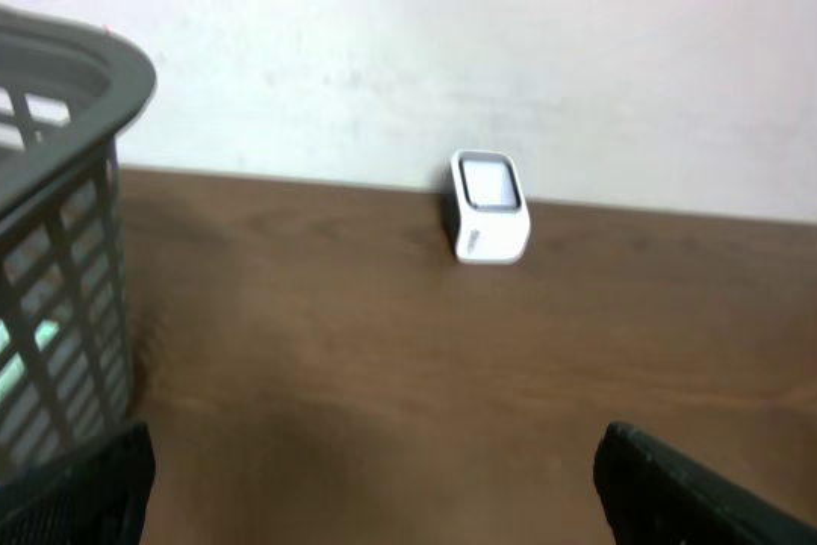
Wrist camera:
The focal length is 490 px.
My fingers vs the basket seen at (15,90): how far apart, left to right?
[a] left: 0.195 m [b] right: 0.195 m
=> a
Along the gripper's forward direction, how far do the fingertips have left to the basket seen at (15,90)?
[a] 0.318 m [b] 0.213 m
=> b
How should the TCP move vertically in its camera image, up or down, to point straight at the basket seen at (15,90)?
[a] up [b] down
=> a
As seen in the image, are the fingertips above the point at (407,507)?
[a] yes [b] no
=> a
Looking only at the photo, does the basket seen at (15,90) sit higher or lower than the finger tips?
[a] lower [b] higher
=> b
